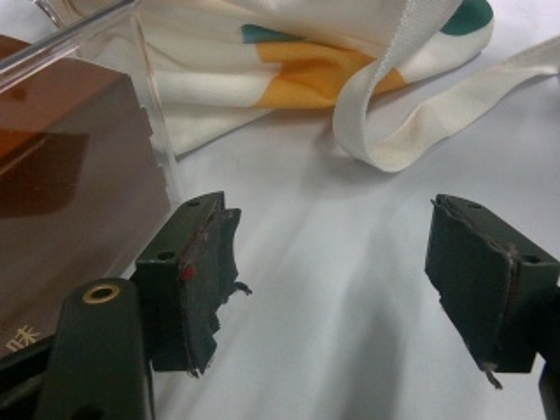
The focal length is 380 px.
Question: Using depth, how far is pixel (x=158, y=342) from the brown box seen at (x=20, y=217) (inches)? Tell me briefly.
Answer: Somewhere around 1.6in.

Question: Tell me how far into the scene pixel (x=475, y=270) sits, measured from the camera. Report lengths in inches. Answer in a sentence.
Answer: The camera is 3.0in from pixel (x=475, y=270).

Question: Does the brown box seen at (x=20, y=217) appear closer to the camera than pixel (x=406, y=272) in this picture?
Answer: yes

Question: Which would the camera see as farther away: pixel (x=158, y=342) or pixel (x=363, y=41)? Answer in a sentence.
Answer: Pixel (x=363, y=41) is deeper.

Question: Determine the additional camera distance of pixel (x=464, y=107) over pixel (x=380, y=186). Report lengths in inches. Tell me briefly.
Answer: 1.1in behind.

